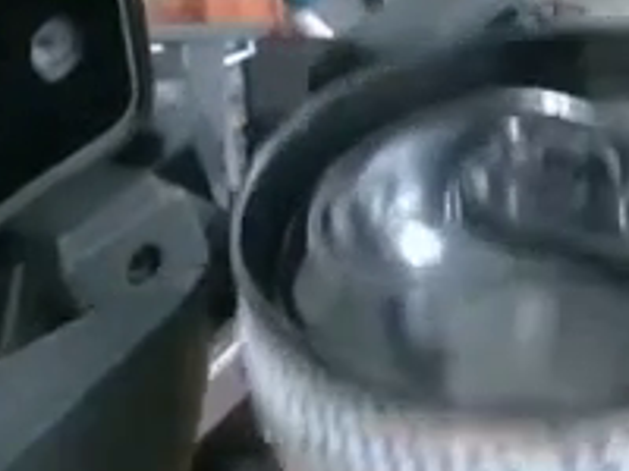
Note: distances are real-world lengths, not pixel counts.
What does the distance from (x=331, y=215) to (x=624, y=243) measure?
25 mm

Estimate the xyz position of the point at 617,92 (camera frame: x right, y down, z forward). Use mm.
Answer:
(28, -13, 92)

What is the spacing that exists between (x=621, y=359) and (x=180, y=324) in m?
0.042

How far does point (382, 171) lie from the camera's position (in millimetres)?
91

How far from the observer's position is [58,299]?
0.155 m

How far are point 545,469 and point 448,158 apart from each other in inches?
1.27

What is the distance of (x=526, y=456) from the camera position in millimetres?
69

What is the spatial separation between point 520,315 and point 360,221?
0.017 meters

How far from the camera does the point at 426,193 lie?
0.295 feet

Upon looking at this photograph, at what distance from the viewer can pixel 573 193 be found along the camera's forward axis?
8.6cm

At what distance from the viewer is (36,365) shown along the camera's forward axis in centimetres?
8.5

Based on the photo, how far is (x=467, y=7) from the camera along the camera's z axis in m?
0.183

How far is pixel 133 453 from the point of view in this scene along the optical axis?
3.55 inches

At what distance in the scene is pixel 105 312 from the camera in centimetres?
9.6

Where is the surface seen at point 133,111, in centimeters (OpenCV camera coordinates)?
(-2.8, -2.0, 16.4)

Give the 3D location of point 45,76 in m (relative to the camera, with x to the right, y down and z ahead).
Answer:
(-0.037, -0.023, 0.148)

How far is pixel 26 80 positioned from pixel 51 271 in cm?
2.8
